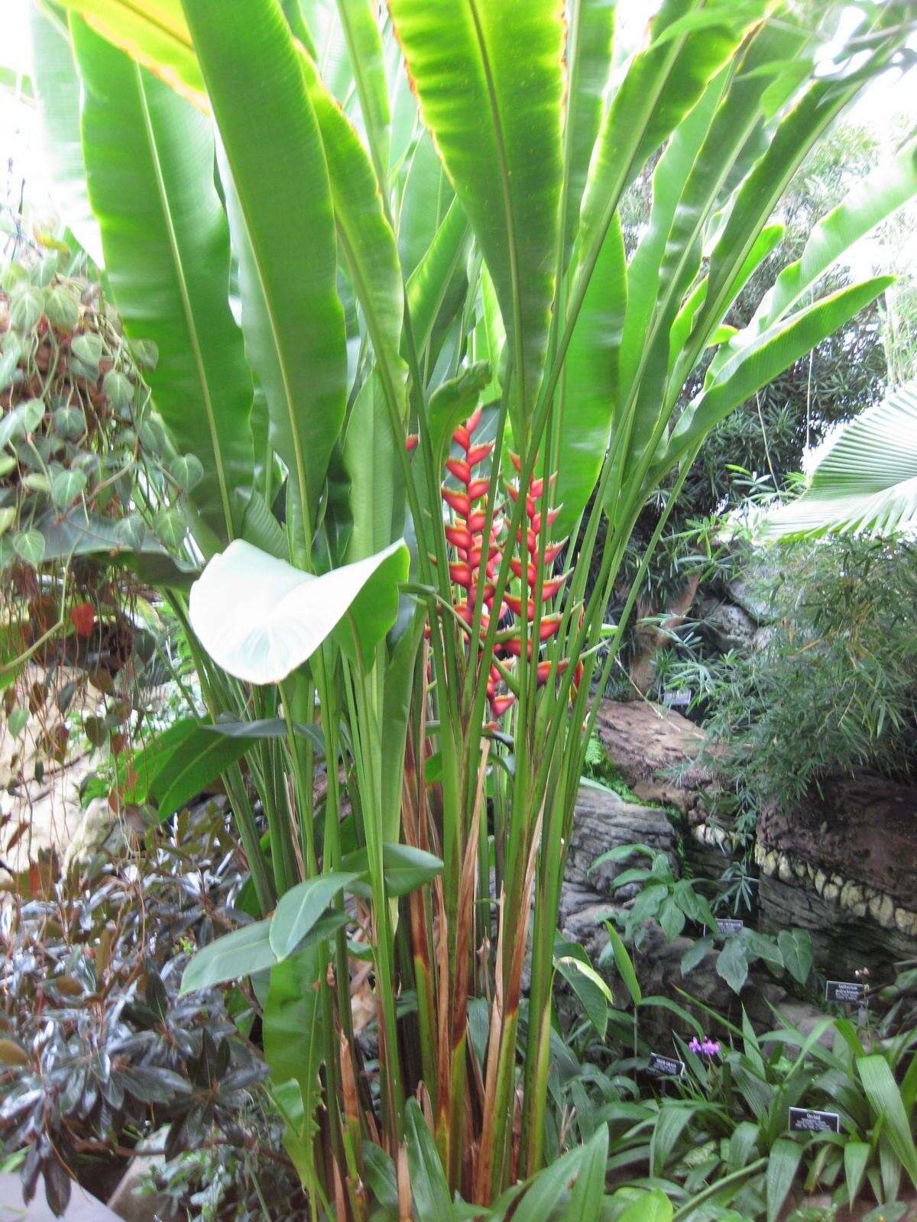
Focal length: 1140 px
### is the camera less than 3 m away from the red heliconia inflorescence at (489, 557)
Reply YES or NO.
YES

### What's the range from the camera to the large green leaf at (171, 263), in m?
approximately 1.812 m

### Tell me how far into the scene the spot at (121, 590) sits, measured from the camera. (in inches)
approximately 81.0 in

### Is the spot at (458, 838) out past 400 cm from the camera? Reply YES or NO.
NO

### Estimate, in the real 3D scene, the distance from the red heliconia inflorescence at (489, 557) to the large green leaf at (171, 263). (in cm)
approximately 74.8 cm

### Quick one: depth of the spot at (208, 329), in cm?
approximately 185.8 cm

